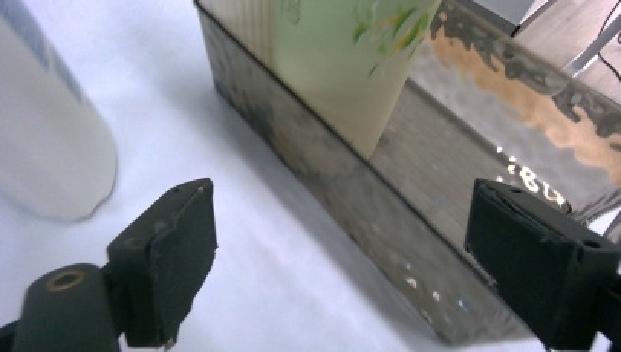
Tell me the distance between the camera and the spot at pixel column 522, row 259.
7.4 cm
The spot at pixel column 413, row 328: less than 10 cm from camera? Reply YES or NO.
NO
The spot at pixel column 95, row 256 is how far from the spot at pixel column 83, row 112?
8.5 cm
